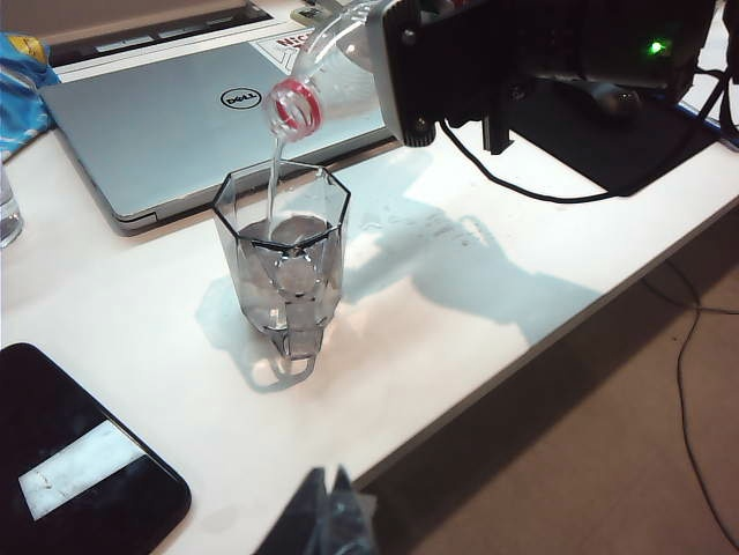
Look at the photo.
Question: I need the distance between the fingertips and the bottle near (329, 86). (Unit: millimetres)
Answer: 246 mm

Question: Is the target, the black phone, left or right of where the fingers are?
Answer: left

Question: How far should the end effector advance along its axis to be level with the black phone? (Unit: millimetres)
Answer: 126 mm

